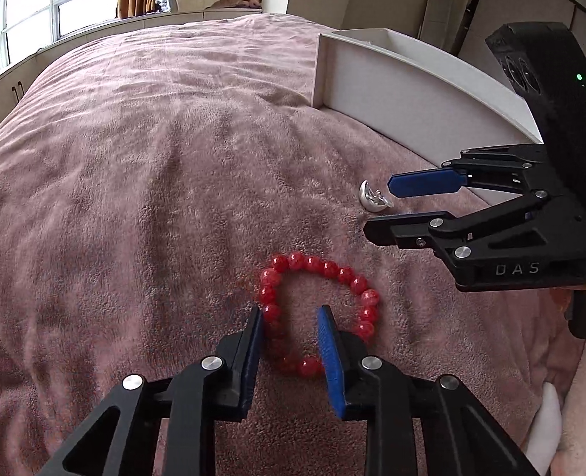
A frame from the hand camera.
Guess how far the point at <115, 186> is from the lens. 5.7 inches
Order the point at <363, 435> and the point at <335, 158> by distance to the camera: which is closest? the point at <363, 435>
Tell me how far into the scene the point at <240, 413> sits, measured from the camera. 2.4 inches
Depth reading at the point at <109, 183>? 5.7 inches
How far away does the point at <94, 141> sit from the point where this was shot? 6.6 inches
